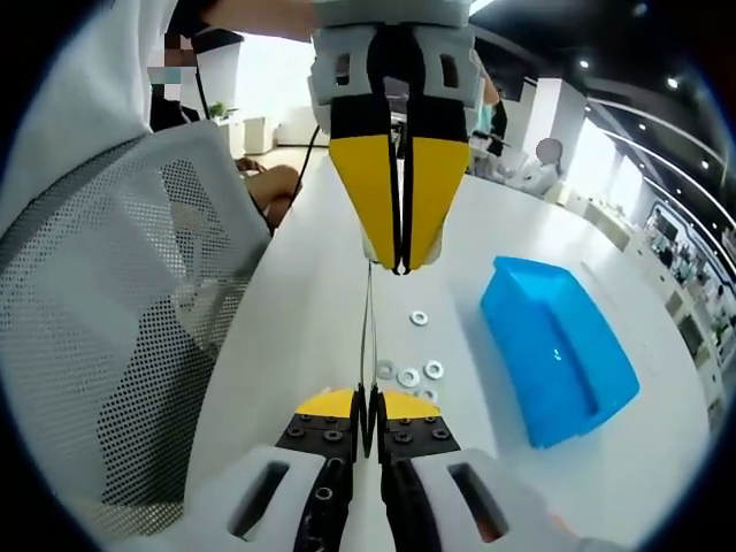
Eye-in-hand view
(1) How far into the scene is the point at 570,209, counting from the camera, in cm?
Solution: 223.5 centimetres from the camera.
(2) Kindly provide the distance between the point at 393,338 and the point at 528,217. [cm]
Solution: roughly 52.6 centimetres
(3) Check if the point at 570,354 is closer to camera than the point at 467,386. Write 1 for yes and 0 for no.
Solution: 0
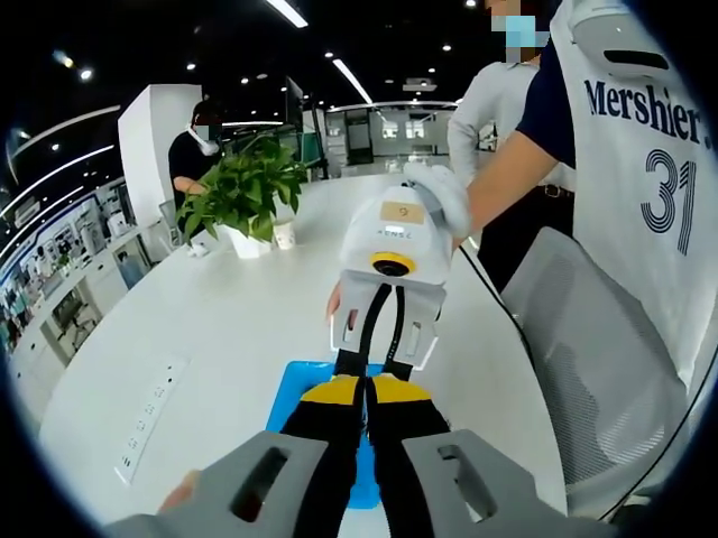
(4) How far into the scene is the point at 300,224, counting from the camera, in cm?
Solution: 86.4 centimetres from the camera.
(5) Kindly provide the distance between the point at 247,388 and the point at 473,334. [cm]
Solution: roughly 35.8 centimetres
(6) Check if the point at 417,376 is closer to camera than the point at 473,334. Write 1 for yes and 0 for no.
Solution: 1
